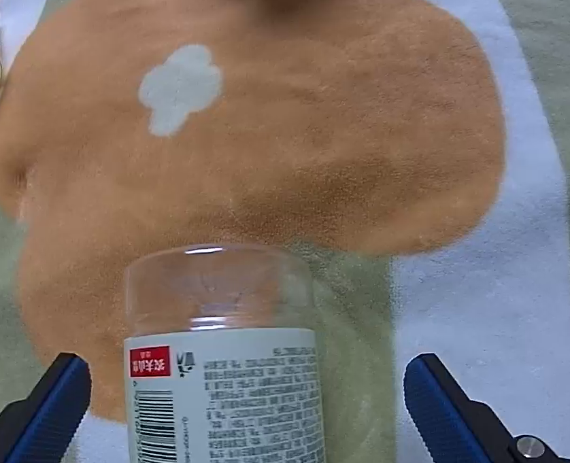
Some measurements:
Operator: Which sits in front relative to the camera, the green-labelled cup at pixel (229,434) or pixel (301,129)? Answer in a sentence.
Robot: It's the green-labelled cup at pixel (229,434).
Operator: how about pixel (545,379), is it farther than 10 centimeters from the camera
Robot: yes
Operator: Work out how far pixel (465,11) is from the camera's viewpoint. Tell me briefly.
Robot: 16.5 centimeters.
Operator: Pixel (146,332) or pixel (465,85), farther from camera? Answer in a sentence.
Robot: Pixel (465,85), it's more distant.
